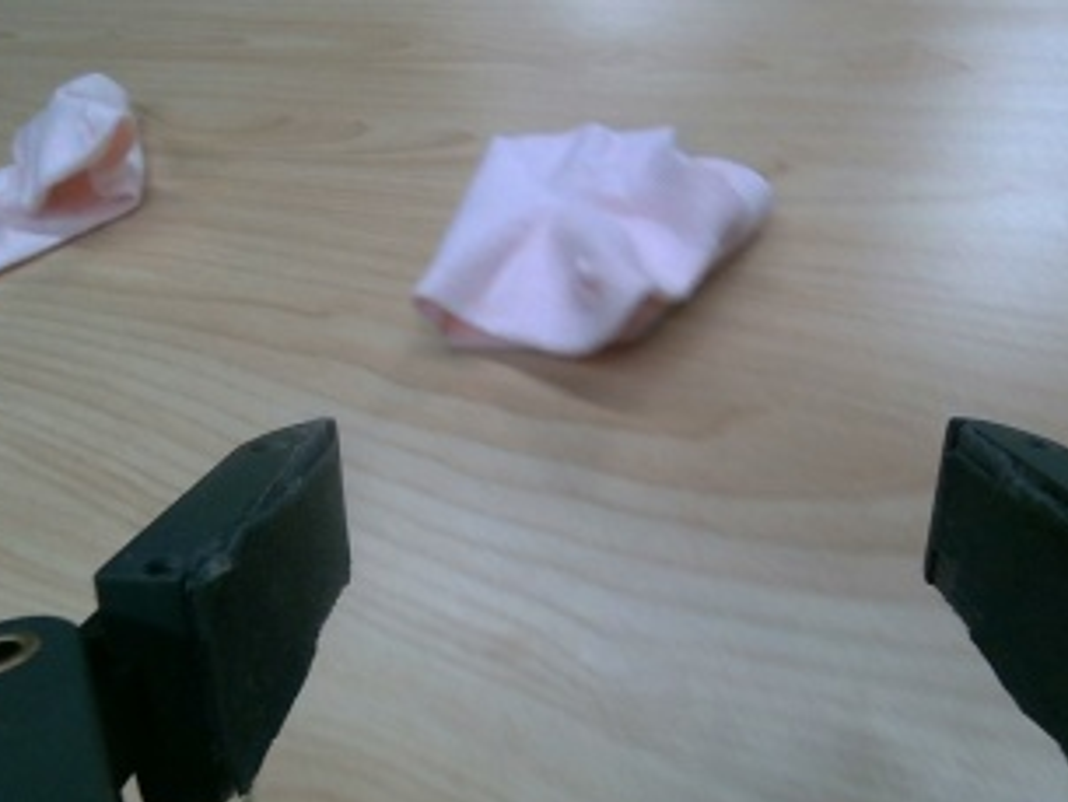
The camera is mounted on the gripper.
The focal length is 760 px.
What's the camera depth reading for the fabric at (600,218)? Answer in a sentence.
Looking through the camera, the fabric at (600,218) is about 0.207 m away.
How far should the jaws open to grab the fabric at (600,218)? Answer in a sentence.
The fabric at (600,218) measures 0.080 m across.
